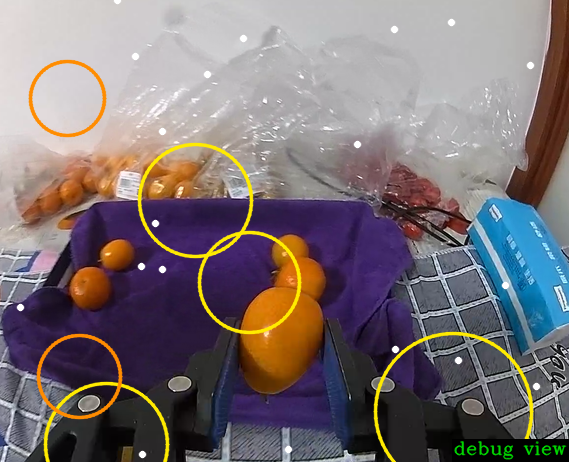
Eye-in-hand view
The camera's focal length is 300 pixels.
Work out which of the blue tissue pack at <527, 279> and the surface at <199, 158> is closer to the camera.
blue tissue pack at <527, 279>
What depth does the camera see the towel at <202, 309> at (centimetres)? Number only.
25.2
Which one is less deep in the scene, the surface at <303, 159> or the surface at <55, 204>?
surface at <303, 159>
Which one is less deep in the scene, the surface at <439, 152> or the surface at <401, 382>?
surface at <401, 382>
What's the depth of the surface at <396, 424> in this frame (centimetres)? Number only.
5.8
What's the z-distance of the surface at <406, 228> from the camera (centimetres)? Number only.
32.0
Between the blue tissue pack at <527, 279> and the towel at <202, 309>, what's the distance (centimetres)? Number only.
29.4
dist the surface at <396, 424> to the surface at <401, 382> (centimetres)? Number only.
13.7
